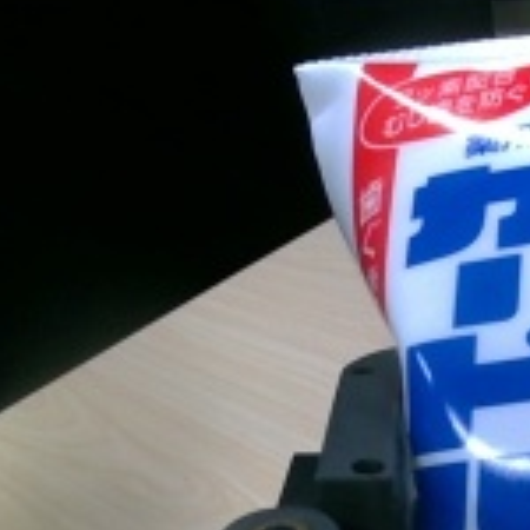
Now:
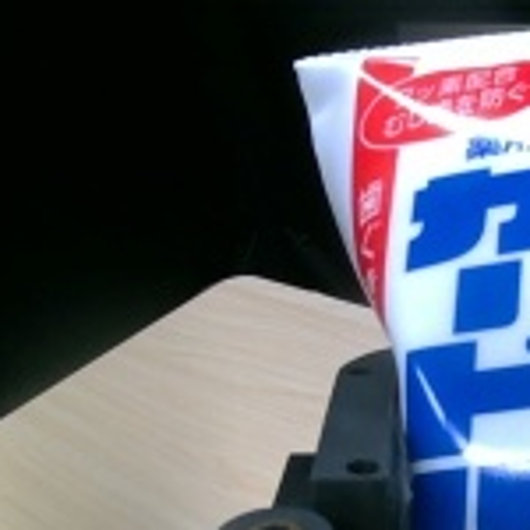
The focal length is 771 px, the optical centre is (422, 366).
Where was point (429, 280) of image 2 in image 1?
moved
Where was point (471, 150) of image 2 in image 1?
moved
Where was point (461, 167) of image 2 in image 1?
moved
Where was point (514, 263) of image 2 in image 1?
moved
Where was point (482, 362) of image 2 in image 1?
moved
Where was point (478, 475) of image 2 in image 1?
moved
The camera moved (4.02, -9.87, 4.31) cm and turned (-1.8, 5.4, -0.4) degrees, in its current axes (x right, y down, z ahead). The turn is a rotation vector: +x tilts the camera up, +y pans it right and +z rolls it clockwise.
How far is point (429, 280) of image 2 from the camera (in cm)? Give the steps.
Same point in image 1: it moved, so can't triangulate
Depth: about 8.3 cm
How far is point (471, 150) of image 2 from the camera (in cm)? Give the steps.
Same point in image 1: it moved, so can't triangulate
Depth: about 8.0 cm
